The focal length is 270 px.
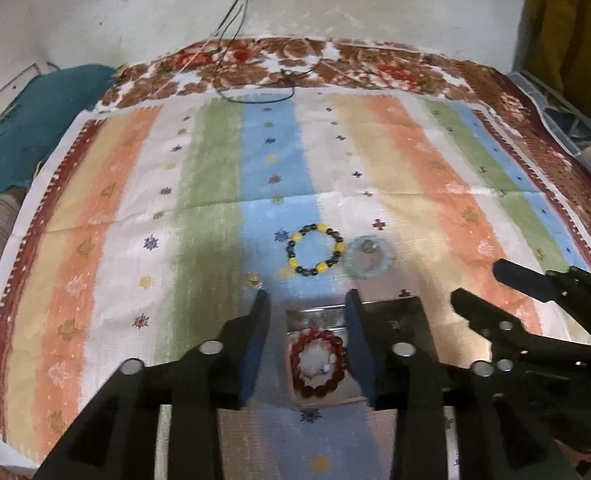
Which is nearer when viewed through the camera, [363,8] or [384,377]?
[384,377]

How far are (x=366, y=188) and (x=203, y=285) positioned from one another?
29.4 cm

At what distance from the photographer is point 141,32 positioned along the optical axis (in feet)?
2.084

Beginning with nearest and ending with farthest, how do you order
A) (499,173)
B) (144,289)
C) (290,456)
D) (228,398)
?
1. (228,398)
2. (290,456)
3. (144,289)
4. (499,173)

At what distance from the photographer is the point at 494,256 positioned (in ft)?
1.199

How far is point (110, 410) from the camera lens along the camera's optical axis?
53 millimetres

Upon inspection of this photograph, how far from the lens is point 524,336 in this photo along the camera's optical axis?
9.0 centimetres

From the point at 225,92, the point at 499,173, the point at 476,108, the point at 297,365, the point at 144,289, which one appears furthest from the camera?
the point at 476,108

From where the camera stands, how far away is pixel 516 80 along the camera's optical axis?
2.520ft

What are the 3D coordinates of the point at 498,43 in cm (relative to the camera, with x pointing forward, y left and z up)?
(71.5, -91.1, 89.0)

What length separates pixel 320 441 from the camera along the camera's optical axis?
0.717 ft

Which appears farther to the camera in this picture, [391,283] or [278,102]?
[278,102]

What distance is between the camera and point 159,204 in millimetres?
402

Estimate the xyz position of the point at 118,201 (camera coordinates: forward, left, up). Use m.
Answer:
(0.403, 0.313, 0.066)

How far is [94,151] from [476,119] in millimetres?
1093

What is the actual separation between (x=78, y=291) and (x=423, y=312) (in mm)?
451

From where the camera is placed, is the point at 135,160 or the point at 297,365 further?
the point at 135,160

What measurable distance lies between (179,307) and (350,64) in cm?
84.5

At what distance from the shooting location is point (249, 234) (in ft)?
1.236

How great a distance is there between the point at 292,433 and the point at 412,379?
22.7 cm

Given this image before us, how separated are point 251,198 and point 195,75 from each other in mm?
566

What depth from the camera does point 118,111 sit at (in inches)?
23.52

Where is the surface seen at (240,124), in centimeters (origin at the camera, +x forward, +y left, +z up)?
(54.0, 12.1, 24.7)
